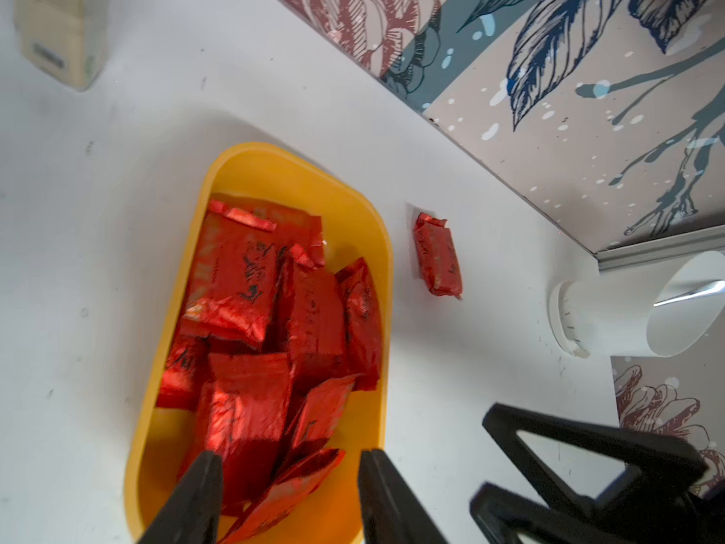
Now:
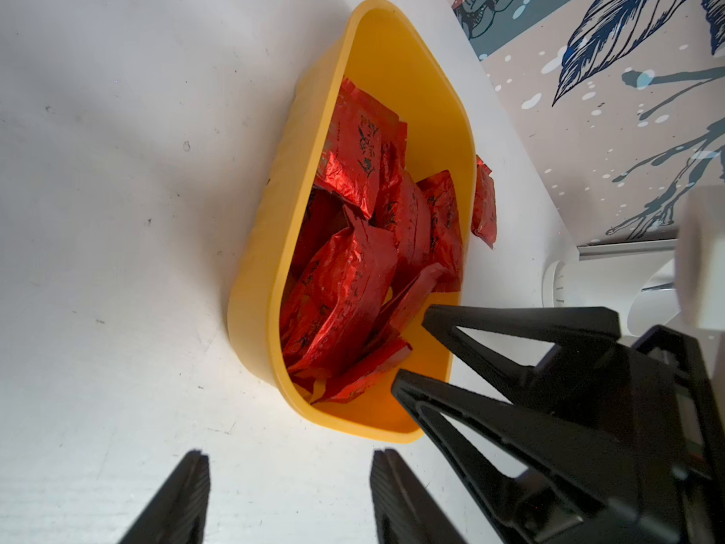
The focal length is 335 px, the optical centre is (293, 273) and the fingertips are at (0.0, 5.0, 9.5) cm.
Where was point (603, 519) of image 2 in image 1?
out of view
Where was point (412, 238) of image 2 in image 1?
[313, 349]
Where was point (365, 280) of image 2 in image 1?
[239, 422]
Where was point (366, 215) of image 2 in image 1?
[253, 343]
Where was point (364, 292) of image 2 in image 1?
[243, 432]
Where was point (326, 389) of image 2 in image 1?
[235, 522]
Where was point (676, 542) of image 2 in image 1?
out of view
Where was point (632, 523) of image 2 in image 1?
out of view
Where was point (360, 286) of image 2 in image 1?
[233, 431]
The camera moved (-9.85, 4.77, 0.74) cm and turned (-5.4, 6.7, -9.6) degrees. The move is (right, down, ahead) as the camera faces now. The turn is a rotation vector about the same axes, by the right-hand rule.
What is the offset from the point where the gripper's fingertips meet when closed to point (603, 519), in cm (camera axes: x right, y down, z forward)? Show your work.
Match in image 1: out of view, so can't triangulate
Depth: about 9.2 cm
Right of the camera: about 8.5 cm
Down from the camera: about 6.3 cm
Offset = (right, down, depth) - fingertips = (8.5, 6.3, 9.2) - (0.0, 5.0, 9.5) = (8.5, 1.3, -0.3) cm
Is that point where the fingertips would close? no
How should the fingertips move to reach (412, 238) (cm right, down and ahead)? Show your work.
Match in image 1: (313, 349)
Lens distortion: small
Corrected for the turn = (313, 349) rotated by (5.4, -6.7, 9.6) degrees = (264, 316)
Disparity in x = 264 - 412 = -148 px
Pixels from centre = 264 - 293 = -29 px
Depth = (focal length * move right - pixels from centre * move ahead) / disparity = (335 * (-9.85) - (-29) * 0.74) / (-148) = (-3299.75 - (-21.46)) / (-148) = -3278.29 / (-148) = 22.2 cm
Right of the camera: about 7.9 cm
Down from the camera: about -2.1 cm
Offset = (right, down, depth) - fingertips = (7.9, -2.1, 22.2) - (0.0, 5.0, 9.5) = (7.9, -7.1, 12.7) cm
Is that point where the fingertips would close? no
